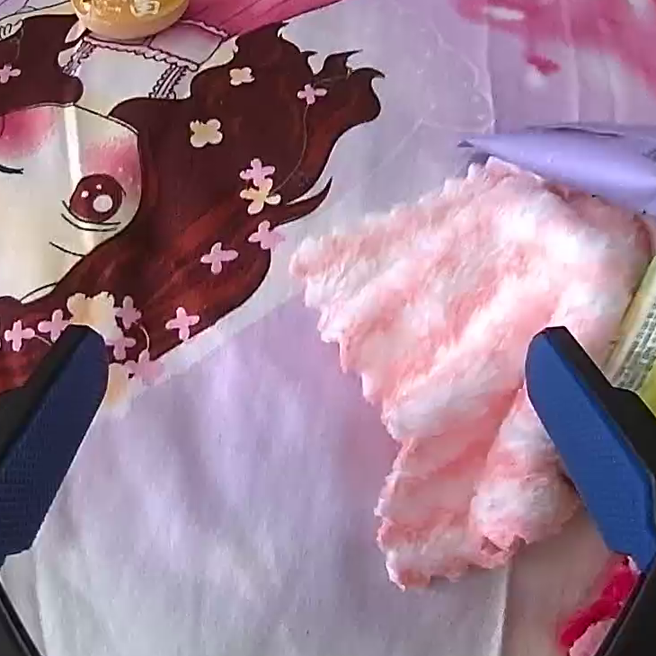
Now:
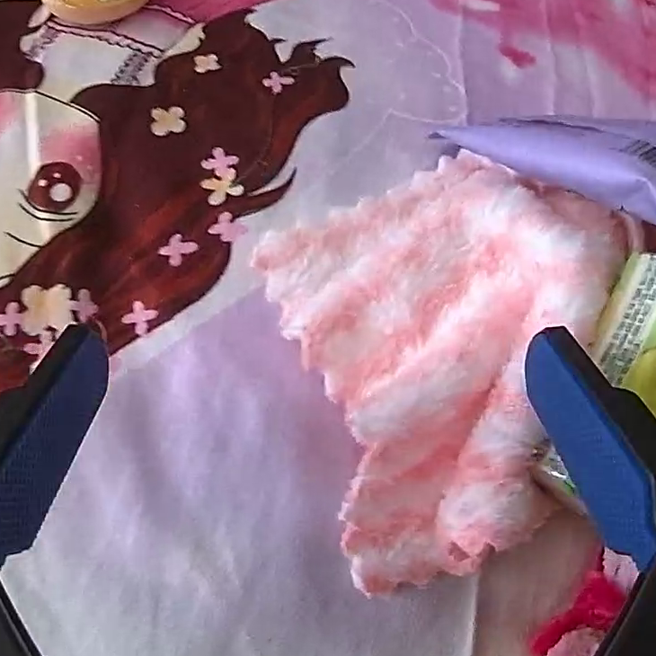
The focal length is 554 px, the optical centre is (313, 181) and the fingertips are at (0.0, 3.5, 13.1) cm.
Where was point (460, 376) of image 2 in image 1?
[491, 375]
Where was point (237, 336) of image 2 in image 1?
[278, 340]
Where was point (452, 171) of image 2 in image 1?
[481, 178]
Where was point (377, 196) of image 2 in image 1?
[410, 203]
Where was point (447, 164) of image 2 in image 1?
[477, 171]
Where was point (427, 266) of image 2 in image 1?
[459, 270]
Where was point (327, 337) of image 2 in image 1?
[365, 339]
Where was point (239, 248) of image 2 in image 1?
[278, 255]
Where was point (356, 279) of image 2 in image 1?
[391, 283]
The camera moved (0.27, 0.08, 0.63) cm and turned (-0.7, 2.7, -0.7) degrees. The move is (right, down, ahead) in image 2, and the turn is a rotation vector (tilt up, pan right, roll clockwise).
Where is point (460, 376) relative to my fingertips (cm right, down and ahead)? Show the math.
Match in image 1: (491, 375)
Lens distortion: too large to triangulate
Depth ≈ 11.9 cm
Right of the camera ≈ 3.4 cm
Down from the camera ≈ 4.5 cm
From the fingertips = (right, down, depth) − fingertips = (3.4, 4.5, 11.9) − (0.0, 3.5, 13.1) = (3.4, 1.0, -1.2) cm
Would the fingertips close on that exact spot? maybe
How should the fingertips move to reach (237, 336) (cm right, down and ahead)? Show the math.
Match in image 1: (278, 340)
Lens distortion: small
With the camera's turn undone = (278, 340) rotated by (0.7, -2.7, 0.7) degrees = (250, 333)
Shift in x = 250 − 237 = 13 px
Pixels from centre = 250 − 313 = -63 px
Depth = (focal length × move right − pixels from centre × move ahead) / shift = (554 × 0.27 − (-63) × 0.63) / 13 = (149.58 − (-39.69)) / 13 = 189.27 / 13 = 14.6 cm
Right of the camera ≈ -2.1 cm
Down from the camera ≈ 4.2 cm
From the fingertips = (right, down, depth) − fingertips = (-2.1, 4.2, 14.6) − (0.0, 3.5, 13.1) = (-2.1, 0.7, 1.5) cm
Would the fingertips close on that exact spot? maybe
